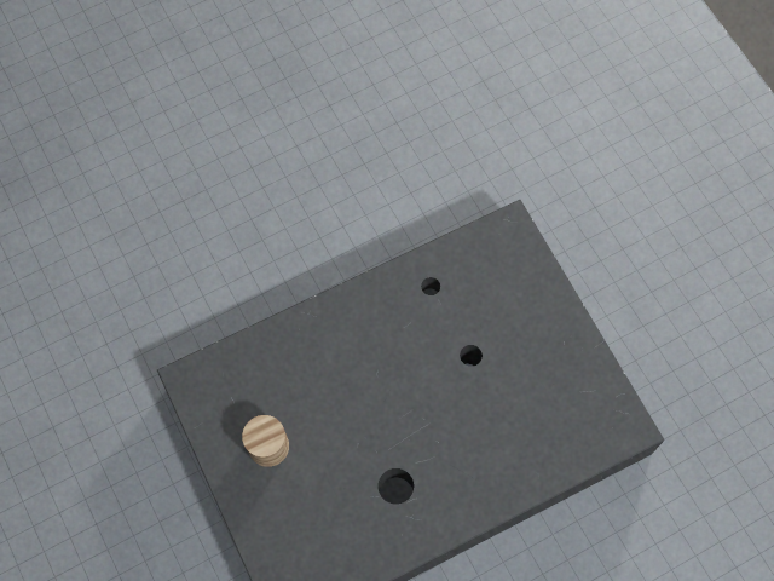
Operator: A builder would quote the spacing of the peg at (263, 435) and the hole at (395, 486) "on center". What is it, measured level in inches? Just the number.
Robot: 2
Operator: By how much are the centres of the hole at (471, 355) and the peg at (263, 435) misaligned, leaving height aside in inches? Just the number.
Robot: 3
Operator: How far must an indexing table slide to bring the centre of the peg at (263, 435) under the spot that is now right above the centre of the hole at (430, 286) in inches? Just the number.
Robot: 3
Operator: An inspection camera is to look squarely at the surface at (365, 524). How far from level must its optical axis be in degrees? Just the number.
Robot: 90
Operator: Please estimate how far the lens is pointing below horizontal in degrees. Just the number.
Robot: 69
